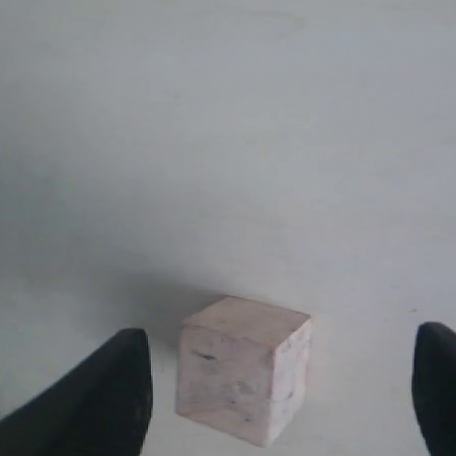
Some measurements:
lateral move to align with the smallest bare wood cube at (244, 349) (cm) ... 1.2 to the left
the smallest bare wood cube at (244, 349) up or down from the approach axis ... down
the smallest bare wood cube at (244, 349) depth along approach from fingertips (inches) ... 1.9
